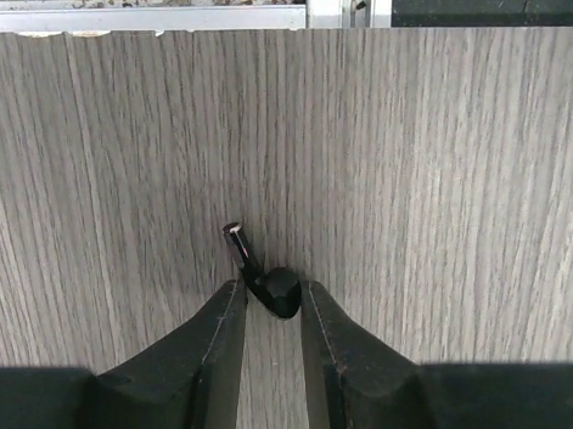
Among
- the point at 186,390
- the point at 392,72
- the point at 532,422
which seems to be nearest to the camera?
the point at 532,422

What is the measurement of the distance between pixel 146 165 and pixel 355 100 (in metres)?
0.063

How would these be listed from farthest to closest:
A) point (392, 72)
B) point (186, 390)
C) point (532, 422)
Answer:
1. point (392, 72)
2. point (186, 390)
3. point (532, 422)

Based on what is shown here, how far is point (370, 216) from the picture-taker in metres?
0.142

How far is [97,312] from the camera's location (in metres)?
0.154

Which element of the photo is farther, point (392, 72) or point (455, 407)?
point (392, 72)

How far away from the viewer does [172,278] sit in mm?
150

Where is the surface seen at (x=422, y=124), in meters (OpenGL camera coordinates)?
(0.038, 0.025, -0.134)

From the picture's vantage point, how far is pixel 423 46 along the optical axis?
128mm

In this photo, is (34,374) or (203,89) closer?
(34,374)

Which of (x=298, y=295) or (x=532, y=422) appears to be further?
(x=298, y=295)

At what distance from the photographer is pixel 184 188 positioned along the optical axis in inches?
5.55

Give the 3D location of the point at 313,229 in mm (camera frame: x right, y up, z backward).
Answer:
(8, -4, -144)

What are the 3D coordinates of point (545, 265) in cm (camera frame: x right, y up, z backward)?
(7.9, -1.6, -14.5)

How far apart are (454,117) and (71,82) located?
0.350 feet

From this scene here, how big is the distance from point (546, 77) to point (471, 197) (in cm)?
3.7

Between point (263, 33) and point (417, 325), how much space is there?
0.326ft

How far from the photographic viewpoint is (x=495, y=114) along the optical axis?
0.434 feet

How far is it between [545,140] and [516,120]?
0.034 feet

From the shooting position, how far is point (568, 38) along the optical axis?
0.414ft

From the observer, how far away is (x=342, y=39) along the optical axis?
12.8cm

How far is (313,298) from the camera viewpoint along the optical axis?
12.2cm

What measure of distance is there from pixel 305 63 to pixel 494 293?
0.296 ft
